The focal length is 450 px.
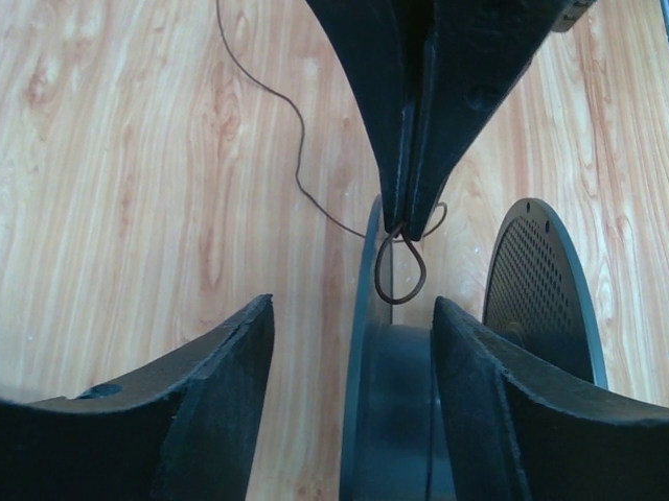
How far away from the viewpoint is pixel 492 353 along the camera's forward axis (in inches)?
3.78

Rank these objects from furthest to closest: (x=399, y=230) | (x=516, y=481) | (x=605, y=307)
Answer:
(x=605, y=307) → (x=399, y=230) → (x=516, y=481)

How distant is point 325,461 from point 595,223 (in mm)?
252

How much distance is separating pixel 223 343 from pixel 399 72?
0.244ft

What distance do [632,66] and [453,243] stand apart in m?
0.210

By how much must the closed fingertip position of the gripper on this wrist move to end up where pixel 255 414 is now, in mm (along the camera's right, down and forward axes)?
(-27, 25, -27)

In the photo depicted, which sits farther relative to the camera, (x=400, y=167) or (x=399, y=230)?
(x=399, y=230)

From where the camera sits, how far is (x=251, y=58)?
0.406 m

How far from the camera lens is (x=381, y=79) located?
0.111 metres

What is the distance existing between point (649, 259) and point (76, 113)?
483 mm

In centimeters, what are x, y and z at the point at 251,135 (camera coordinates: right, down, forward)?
(-6.9, -9.6, 38.2)

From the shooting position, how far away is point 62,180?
1.302ft

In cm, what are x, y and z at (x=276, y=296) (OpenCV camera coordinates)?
(-4.2, 3.4, 33.7)

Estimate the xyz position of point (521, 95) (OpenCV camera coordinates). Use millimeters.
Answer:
(150, -125, 355)

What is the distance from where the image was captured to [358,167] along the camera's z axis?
358 mm

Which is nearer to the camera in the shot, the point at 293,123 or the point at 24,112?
the point at 293,123

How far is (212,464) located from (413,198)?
3.88 inches

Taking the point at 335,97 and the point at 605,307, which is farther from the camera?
the point at 335,97

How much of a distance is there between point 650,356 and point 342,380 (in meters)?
0.205

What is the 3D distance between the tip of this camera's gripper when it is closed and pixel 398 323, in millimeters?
174

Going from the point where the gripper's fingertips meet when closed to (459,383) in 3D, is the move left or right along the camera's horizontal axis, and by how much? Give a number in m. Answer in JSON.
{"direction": "right", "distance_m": 0.025}

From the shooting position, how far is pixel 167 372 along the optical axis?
0.282 feet

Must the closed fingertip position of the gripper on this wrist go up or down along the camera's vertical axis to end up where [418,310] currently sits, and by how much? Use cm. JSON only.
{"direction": "down", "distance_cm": 2.4}

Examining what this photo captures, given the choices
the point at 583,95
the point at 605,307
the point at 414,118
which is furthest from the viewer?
the point at 583,95

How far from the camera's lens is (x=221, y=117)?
392 millimetres

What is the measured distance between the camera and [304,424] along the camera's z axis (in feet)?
1.006

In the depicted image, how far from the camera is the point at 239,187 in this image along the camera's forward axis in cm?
36.9
